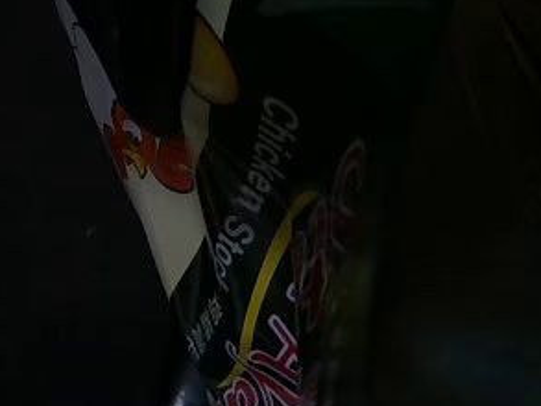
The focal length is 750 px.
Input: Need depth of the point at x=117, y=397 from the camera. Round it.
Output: 61 cm.
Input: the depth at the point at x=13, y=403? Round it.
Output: 60 cm.
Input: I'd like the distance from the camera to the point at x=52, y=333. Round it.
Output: 60 cm.
